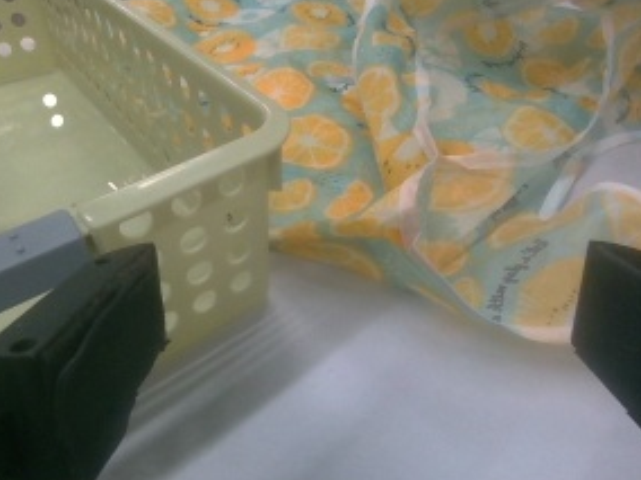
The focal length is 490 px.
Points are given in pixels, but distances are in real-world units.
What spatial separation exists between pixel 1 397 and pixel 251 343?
12.8 cm

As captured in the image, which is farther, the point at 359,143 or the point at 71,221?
the point at 359,143

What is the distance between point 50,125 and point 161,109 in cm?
11.4

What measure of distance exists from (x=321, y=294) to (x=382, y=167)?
85mm

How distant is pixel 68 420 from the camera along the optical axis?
2.49 inches

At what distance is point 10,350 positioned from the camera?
2.38 inches

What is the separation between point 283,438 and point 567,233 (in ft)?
0.43

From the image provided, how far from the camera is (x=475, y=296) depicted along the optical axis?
194 millimetres

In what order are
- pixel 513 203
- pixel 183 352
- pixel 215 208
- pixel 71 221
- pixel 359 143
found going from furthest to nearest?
pixel 359 143, pixel 513 203, pixel 183 352, pixel 215 208, pixel 71 221

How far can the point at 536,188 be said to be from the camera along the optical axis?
23.8 cm

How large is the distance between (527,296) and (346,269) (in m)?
0.07

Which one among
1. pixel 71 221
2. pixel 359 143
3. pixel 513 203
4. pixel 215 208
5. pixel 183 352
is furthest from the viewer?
pixel 359 143

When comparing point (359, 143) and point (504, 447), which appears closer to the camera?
point (504, 447)

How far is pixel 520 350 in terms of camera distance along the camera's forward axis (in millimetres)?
189

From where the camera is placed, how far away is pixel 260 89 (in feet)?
1.06

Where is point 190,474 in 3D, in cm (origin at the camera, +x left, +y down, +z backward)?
(4.0, 7.2, -15.1)

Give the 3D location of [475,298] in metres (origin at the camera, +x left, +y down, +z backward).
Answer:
(-0.061, 0.023, -0.192)

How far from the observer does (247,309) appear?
189 mm

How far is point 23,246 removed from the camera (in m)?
0.10

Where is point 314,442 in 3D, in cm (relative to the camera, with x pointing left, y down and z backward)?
(0.2, 6.6, -16.0)

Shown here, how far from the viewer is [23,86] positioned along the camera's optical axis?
319 mm

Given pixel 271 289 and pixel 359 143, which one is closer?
pixel 271 289

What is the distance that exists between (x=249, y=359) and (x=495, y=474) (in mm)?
91
